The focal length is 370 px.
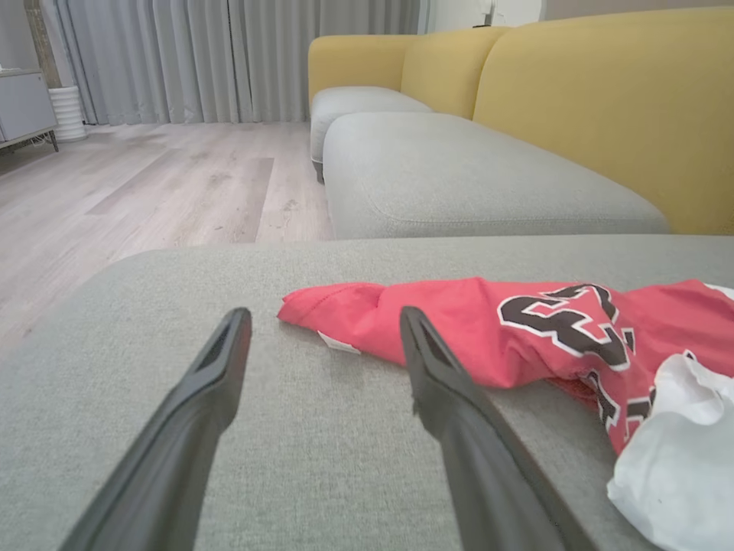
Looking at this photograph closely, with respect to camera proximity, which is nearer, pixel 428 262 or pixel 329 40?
pixel 428 262

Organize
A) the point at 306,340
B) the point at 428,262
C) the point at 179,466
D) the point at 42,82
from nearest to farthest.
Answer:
the point at 179,466, the point at 306,340, the point at 428,262, the point at 42,82

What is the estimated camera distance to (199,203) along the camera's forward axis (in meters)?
1.56

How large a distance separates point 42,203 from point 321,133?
130.5cm

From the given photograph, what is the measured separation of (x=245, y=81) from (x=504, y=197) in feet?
10.90

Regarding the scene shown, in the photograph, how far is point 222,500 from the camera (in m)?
0.17

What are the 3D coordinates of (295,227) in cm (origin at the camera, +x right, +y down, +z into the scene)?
(-26.9, -18.0, 138.4)

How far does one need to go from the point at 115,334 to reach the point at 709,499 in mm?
391

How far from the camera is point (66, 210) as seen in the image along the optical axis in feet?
4.69

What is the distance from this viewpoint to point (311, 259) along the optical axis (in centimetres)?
39.8

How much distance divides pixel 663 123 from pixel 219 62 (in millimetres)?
3397

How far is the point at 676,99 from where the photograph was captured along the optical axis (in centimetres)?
75.4

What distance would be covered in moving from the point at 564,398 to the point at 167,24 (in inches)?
153.52

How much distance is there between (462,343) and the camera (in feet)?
0.82

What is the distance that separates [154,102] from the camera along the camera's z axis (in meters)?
3.20

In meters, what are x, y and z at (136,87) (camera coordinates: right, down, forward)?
(-2.039, -1.678, 3.114)

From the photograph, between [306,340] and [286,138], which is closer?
[306,340]

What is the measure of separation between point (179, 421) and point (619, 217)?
0.78m

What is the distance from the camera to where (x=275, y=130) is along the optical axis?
9.951ft

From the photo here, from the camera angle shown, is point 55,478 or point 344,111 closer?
point 55,478

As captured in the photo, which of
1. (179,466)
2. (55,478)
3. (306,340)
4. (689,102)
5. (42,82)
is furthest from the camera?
(42,82)

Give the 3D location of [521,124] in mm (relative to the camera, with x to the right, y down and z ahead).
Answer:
(492, -486, 1268)

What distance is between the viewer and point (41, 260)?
1.07 metres
